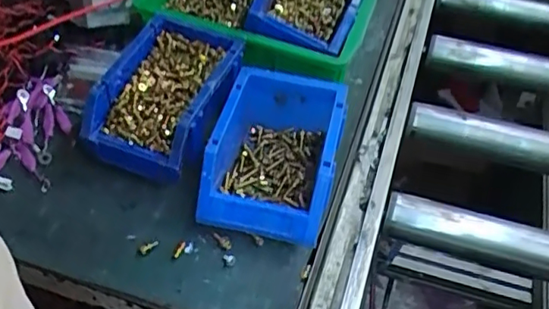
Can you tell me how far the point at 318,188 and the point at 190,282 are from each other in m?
0.132

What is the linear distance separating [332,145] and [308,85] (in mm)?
76

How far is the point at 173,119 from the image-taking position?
1.700ft

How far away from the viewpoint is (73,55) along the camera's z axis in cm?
61.9

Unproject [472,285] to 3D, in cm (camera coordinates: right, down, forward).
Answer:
(29.7, 19.6, 85.6)

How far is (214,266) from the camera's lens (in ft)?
1.602

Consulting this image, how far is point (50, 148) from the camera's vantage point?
1.837 ft

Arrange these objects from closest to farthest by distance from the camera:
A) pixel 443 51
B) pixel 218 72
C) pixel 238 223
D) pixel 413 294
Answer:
pixel 238 223
pixel 218 72
pixel 443 51
pixel 413 294

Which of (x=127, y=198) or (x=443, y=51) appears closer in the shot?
(x=127, y=198)

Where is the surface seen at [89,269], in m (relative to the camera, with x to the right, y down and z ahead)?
(-0.160, 0.100, 0.496)

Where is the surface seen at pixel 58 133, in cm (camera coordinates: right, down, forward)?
(-21.5, -2.1, 56.7)

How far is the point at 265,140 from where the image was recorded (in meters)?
0.568

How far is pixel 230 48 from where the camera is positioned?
557mm

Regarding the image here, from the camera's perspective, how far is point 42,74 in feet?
1.994

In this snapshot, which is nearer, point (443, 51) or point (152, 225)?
point (152, 225)

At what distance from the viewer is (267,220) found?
1.585 feet

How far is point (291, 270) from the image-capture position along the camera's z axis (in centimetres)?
49.1

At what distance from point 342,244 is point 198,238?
13.4 centimetres

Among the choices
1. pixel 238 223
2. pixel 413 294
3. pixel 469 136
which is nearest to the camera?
pixel 238 223

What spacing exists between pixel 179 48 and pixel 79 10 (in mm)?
137

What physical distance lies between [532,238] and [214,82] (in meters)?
0.355

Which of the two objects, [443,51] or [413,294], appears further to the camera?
[413,294]

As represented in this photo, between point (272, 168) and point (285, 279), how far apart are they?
0.110 metres
